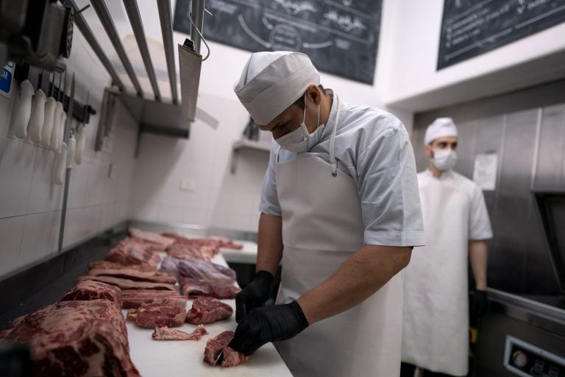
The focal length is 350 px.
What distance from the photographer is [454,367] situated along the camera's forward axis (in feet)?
7.61

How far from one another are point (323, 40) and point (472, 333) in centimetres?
303

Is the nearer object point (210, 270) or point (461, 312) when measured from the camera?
point (210, 270)

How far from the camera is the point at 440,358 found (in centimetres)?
237

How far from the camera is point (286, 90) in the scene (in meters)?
1.20

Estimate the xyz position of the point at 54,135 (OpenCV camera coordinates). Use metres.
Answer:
(-0.78, -0.18, 1.20)

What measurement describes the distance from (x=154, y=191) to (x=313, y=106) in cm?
249

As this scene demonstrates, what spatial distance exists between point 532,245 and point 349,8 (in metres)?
2.92

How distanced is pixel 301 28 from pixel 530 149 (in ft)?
7.83

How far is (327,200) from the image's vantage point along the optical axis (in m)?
1.31

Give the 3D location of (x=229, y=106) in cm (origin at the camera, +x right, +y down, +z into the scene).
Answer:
(-53, -82, 350)

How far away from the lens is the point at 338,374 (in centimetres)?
130

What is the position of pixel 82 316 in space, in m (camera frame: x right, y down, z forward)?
(-0.48, 0.30, 0.83)

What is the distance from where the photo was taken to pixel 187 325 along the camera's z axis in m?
1.18

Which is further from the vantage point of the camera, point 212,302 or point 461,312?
point 461,312

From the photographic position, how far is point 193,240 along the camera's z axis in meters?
2.88

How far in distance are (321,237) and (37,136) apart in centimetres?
99

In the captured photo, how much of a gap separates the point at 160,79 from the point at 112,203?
121 cm

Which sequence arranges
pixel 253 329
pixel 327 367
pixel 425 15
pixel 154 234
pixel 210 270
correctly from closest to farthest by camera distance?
pixel 253 329
pixel 327 367
pixel 210 270
pixel 154 234
pixel 425 15

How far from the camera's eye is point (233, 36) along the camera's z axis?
11.3 ft

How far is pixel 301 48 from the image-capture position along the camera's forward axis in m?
3.66

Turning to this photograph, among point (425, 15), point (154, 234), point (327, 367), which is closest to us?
point (327, 367)

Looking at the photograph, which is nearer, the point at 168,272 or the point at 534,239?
the point at 168,272
